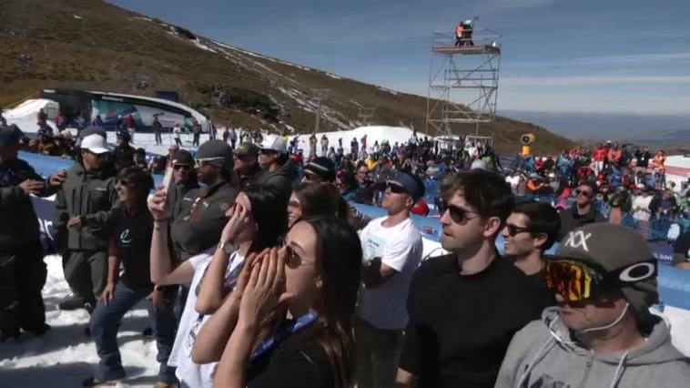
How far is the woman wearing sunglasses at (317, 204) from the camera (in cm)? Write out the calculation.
Edge pixels: (287, 206), (348, 206)
Physical size ≈ 38.7 cm
Size in pixels = 348 − 287 = 61 px
Focal length ≈ 560 px
Distance from the camera = focal length × physical size / size in pixels = 560 × 38.7 / 61 = 355.3 cm
